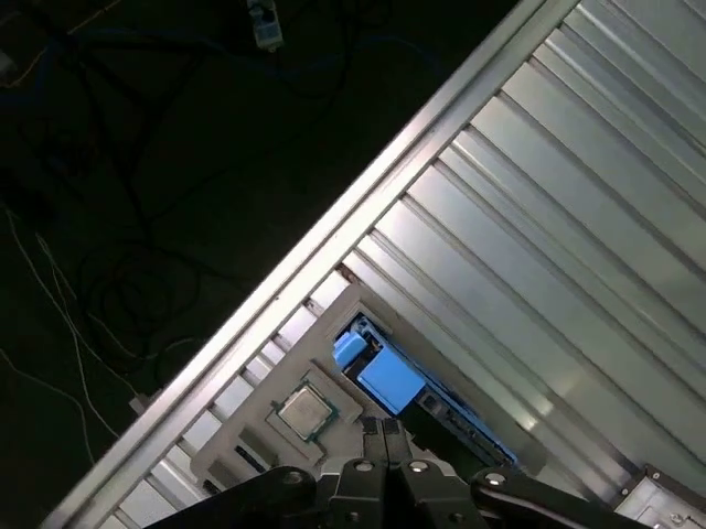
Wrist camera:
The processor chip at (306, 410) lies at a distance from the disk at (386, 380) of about 159 mm.
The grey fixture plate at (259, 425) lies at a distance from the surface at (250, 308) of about 96 mm.
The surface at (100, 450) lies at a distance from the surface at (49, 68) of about 1079 mm.
